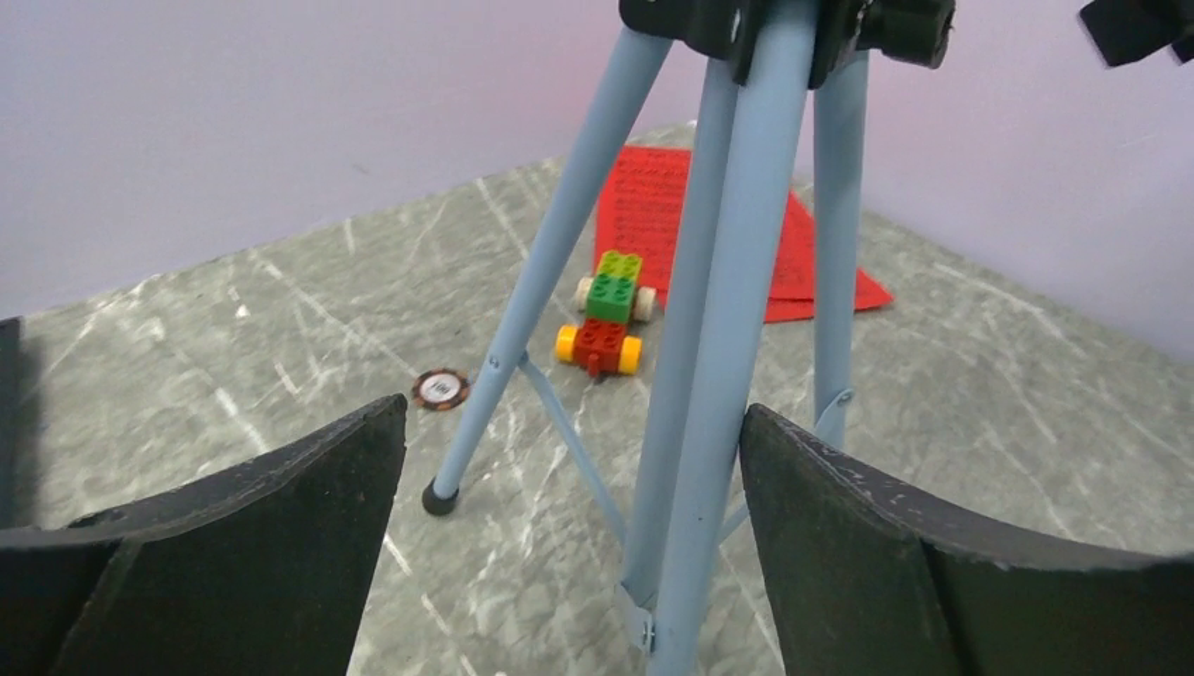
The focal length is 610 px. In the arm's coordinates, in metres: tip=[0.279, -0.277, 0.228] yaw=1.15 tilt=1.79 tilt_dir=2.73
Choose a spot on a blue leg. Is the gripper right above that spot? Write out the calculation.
Blue leg: at (706, 424)
Where the gripper would land: below the picture
Offset right in the picture ≈ 0.034 m
Offset up in the picture ≈ -0.001 m
Picture right, in the arm's axes = (cos(yaw), sin(yaw)) = (cos(1.15), sin(1.15)) = (0.408, 0.913)
Picture up, in the arm's axes = (-sin(yaw), cos(yaw)) = (-0.913, 0.408)
Move = offset right * picture right + offset up * picture up = 0.034 * (0.408, 0.913) + (-0.001) * (-0.913, 0.408) = (0.015, 0.031) m
Target = tip + move = (0.279, -0.277) + (0.015, 0.031) = (0.294, -0.246) m
Distance to move = sqrt(0.015^2 + 0.031^2) = 0.034 m
Lined up (within 0.02 m)? 0.034 >= 0.02, so no
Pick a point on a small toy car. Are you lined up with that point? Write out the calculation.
Small toy car: at (606, 317)
Where the gripper would land: below the picture
Offset right in the picture ≈ 0.023 m
Offset up in the picture ≈ 0.268 m
Picture right, in the arm's axes = (cos(yaw), sin(yaw)) = (cos(1.15), sin(1.15)) = (0.408, 0.913)
Picture up, in the arm's axes = (-sin(yaw), cos(yaw)) = (-0.913, 0.408)
Move = offset right * picture right + offset up * picture up = 0.023 * (0.408, 0.913) + 0.268 * (-0.913, 0.408) = (-0.235, 0.130) m
Target = tip + move = (0.279, -0.277) + (-0.235, 0.130) = (0.044, -0.147) m
Distance to move = sqrt((-0.235)^2 + 0.130^2) = 0.269 m
Lined up (within 0.02 m)? 0.269 >= 0.02, so no
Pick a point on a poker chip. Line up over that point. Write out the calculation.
Poker chip: at (440, 390)
Where the gripper would land: below the picture
Offset right in the picture ≈ -0.094 m
Offset up in the picture ≈ 0.212 m
Picture right, in the arm's axes = (cos(yaw), sin(yaw)) = (cos(1.15), sin(1.15)) = (0.408, 0.913)
Picture up, in the arm's axes = (-sin(yaw), cos(yaw)) = (-0.913, 0.408)
Move = offset right * picture right + offset up * picture up = -0.094 * (0.408, 0.913) + 0.212 * (-0.913, 0.408) = (-0.232, 0.001) m
Target = tip + move = (0.279, -0.277) + (-0.232, 0.001) = (0.047, -0.276) m
Distance to move = sqrt((-0.232)^2 + 0.001^2) = 0.232 m
Lined up before moving (within 0.02 m)? 0.232 >= 0.02, so no
